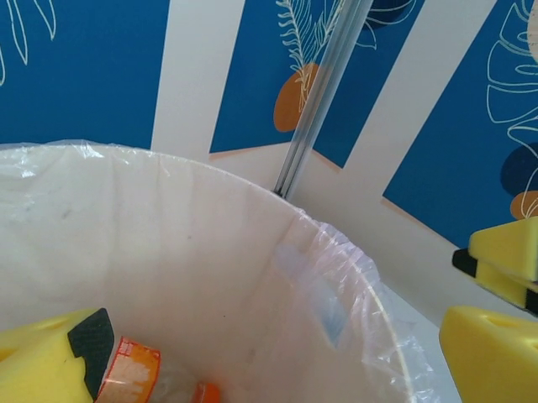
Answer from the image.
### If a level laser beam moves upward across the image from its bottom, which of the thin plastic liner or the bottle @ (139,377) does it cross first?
The bottle.

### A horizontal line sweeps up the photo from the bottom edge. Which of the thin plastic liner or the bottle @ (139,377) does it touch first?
The bottle.

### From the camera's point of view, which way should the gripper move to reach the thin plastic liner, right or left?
Left.

